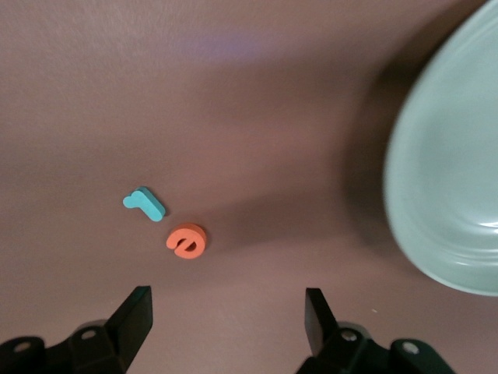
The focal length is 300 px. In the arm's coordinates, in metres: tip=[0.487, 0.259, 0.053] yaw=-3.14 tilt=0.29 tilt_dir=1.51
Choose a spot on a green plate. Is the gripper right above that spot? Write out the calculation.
Green plate: pixel (443, 179)
Going straight down, the gripper lands at: (236, 238)
Error right in the image: about 0.135 m
Error up in the image: about 0.048 m
Image right, in the arm's axes = (cos(yaw), sin(yaw)) = (cos(-3.14), sin(-3.14)) = (-1.000, -0.002)
Image up, in the arm's axes = (-sin(yaw), cos(yaw)) = (0.002, -1.000)
Move = error right * image right + error up * image up = 0.135 * (-1.000, -0.002) + 0.048 * (0.002, -1.000) = (-0.135, -0.048) m
Goal = tip + move = (0.487, 0.259) + (-0.135, -0.048) = (0.352, 0.211) m
Distance to move = sqrt((-0.135)^2 + (-0.048)^2) = 0.143 m
Lined up (within 0.02 m)? 0.143 >= 0.02, so no
